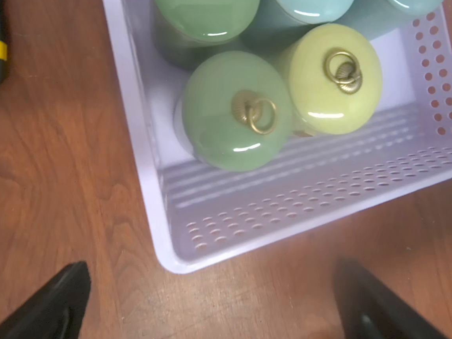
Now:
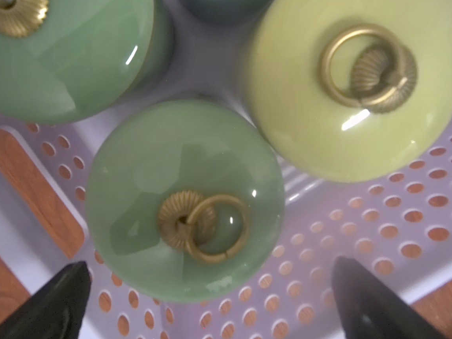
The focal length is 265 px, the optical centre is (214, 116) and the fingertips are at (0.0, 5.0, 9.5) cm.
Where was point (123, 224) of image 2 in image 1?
[213, 98]
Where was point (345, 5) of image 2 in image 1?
[339, 43]
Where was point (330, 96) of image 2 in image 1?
[327, 76]
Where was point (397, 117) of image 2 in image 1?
[350, 98]
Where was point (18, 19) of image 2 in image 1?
out of view
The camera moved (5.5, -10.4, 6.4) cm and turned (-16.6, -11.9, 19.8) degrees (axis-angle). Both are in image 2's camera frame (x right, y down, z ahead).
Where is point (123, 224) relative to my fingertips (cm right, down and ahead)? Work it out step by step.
Match in image 1: (213, 98)
Lens distortion: small
Without the rotation = (213, 98) rotated by (16.6, 11.9, -19.8) degrees = (249, 9)
Disparity in y = 9 - 224 = -215 px
Pixels from centre = 9 - 116 = -107 px
Depth = (focal length * move down - pixels from centre * move ahead) / disparity = (265 * (-10.4) - (-107) * 6.4) / (-215) = (-2756 - (-684.8)) / (-215) = -2071.2 / (-215) = 9.6 cm
Right of the camera ≈ -3.3 cm
Down from the camera ≈ 3.7 cm
Offset = (right, down, depth) - fingertips = (-3.3, 3.7, 9.6) - (0.0, 5.0, 9.5) = (-3.3, -1.3, 0.1) cm
Would the fingertips close on that exact spot? maybe
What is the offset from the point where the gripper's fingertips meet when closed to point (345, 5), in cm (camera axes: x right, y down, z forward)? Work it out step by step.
Match in image 1: (339, 43)
Lens distortion: small
Without the rotation = (339, 43) rotated by (16.6, 11.9, -19.8) degrees = (384, -131)
Disparity in y = -131 - 5 = -136 px
Pixels from centre = -131 - 116 = -247 px
Depth = (focal length * move down - pixels from centre * move ahead) / disparity = (265 * (-10.4) - (-247) * 6.4) / (-136) = (-2756 - (-1580.8)) / (-136) = -1175.2 / (-136) = 8.6 cm
Right of the camera ≈ 4.3 cm
Down from the camera ≈ -3.4 cm
Offset = (right, down, depth) - fingertips = (4.3, -3.4, 8.6) - (0.0, 5.0, 9.5) = (4.3, -8.4, -0.9) cm
Would the fingertips close on that exact spot? no
